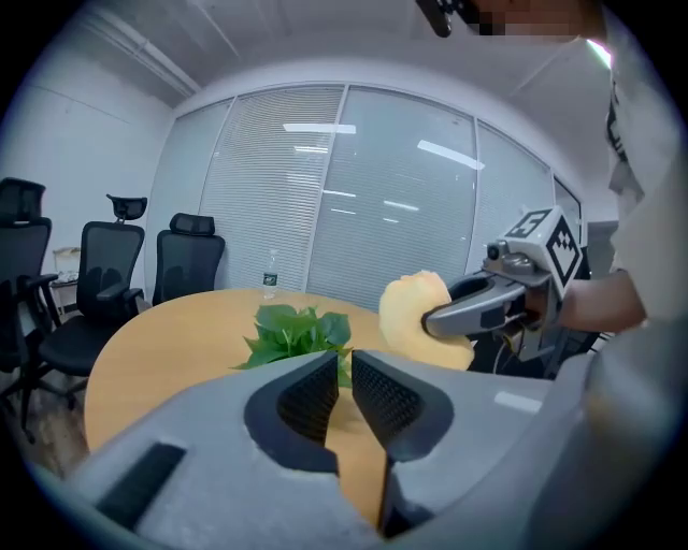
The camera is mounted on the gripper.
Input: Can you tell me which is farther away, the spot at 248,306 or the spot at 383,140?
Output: spot at 383,140
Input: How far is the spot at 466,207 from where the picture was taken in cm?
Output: 98.9
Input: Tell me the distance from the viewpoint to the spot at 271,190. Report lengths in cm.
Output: 106.8
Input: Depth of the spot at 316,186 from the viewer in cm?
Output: 104.5
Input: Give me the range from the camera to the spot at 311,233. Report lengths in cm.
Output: 107.4
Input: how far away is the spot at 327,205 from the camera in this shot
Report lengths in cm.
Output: 105.2
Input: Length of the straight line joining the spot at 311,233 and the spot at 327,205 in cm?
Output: 22.0
